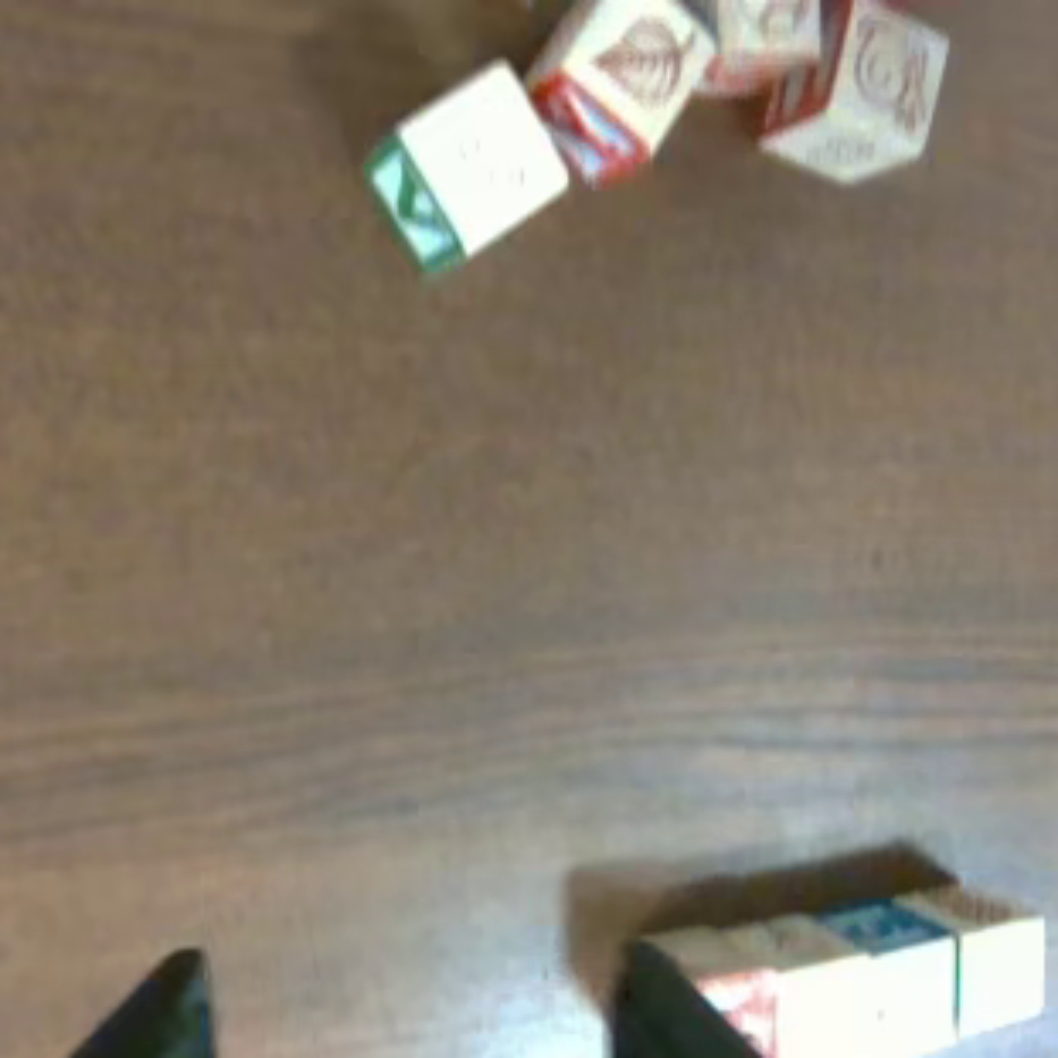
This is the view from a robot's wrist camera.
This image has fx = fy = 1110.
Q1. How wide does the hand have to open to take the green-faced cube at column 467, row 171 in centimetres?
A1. 3.9 centimeters

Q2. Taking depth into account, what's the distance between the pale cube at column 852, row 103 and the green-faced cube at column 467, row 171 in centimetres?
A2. 10.2 centimeters

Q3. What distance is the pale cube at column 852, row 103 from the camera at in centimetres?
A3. 26.5 centimeters

